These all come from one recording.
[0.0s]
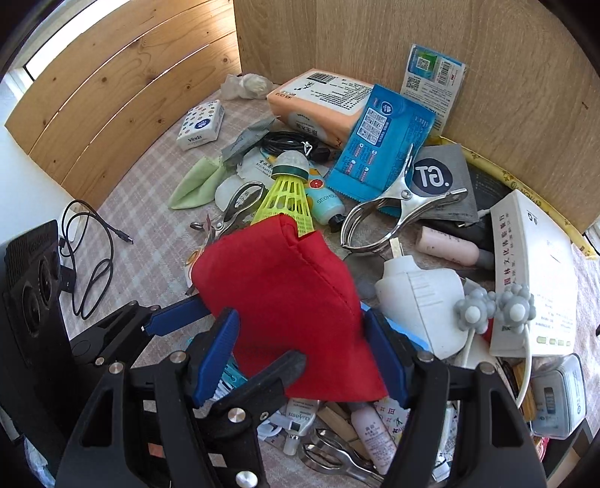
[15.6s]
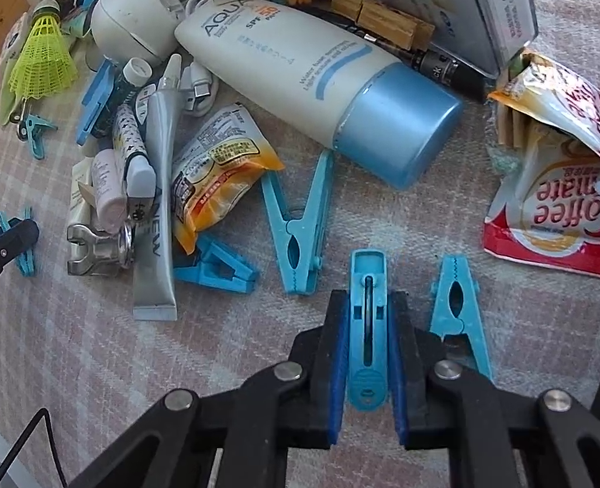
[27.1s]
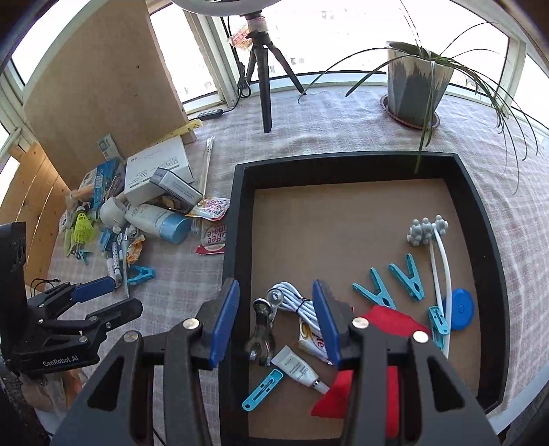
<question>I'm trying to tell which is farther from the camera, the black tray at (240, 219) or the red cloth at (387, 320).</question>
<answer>The black tray.</answer>
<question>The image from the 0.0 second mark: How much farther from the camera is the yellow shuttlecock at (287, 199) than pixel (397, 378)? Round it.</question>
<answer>About 8 centimetres.</answer>
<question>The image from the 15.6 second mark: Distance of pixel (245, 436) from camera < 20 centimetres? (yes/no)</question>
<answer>Yes.</answer>
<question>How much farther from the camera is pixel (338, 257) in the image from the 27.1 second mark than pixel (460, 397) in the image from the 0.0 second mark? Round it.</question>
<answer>17 centimetres.</answer>
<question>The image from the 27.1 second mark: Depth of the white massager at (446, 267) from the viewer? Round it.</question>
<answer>About 15 centimetres.</answer>
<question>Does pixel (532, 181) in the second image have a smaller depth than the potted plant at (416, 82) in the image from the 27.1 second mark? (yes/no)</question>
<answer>Yes.</answer>
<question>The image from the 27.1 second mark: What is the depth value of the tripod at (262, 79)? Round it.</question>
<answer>About 29 centimetres.</answer>
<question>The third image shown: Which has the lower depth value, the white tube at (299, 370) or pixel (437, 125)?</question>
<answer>The white tube at (299, 370).</answer>
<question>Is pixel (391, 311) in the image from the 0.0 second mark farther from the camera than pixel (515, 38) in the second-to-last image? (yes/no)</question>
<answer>Yes.</answer>
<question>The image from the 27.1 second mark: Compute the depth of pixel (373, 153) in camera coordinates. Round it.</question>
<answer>About 23 centimetres.</answer>
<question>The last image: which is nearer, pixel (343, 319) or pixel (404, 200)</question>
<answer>Pixel (343, 319).</answer>
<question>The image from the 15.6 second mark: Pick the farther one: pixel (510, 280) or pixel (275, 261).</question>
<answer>Pixel (275, 261).</answer>
